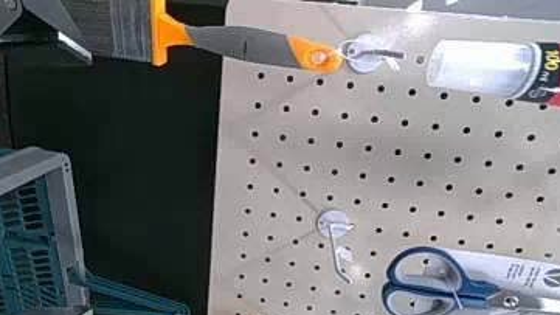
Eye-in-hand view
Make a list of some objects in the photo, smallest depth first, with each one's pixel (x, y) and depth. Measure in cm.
1. orange handled tool: [255, 45], 24.7 cm
2. orange gray paintbrush: [138, 30], 25.4 cm
3. white pegboard hook: [368, 51], 30.2 cm
4. white pegboard hook: [332, 224], 36.6 cm

